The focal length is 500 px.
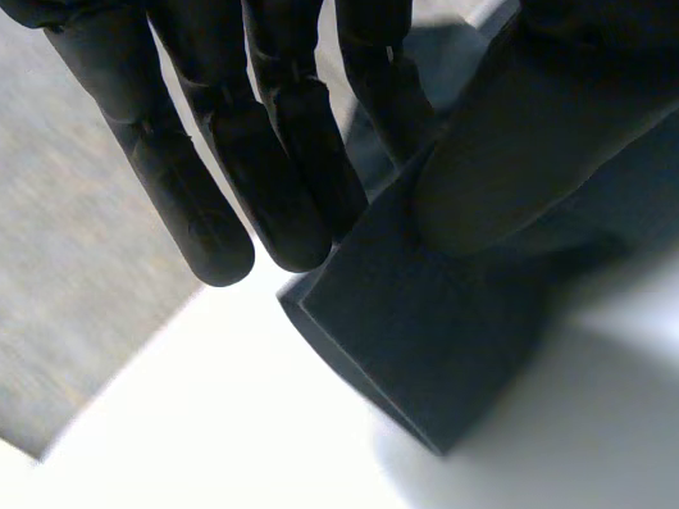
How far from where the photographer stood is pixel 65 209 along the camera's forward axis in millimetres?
596

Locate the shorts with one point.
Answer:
(442,349)

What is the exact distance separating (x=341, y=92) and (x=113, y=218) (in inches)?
12.85

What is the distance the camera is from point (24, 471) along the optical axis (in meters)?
0.583

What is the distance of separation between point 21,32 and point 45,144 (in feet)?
0.380

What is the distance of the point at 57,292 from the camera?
60.9 centimetres

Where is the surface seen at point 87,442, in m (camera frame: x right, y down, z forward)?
(-0.263, 0.197, 0.521)

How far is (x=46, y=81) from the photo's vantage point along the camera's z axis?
22.38 inches

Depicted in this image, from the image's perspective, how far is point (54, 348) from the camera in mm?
619

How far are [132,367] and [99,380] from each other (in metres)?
0.067

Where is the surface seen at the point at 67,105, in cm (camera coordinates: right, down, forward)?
(-30.6, -16.7, 57.8)

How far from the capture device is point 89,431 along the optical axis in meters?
0.552

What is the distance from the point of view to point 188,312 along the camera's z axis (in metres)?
0.610

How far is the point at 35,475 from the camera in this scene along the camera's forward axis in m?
0.575
